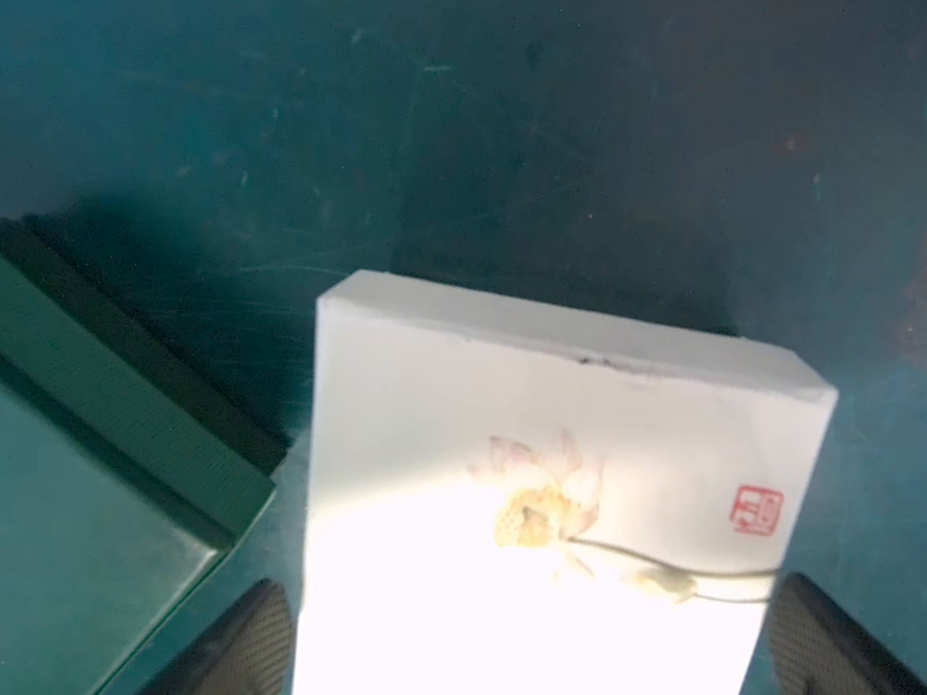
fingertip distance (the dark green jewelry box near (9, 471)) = 4 in
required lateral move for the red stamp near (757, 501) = right
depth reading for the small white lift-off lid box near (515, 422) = 4 in
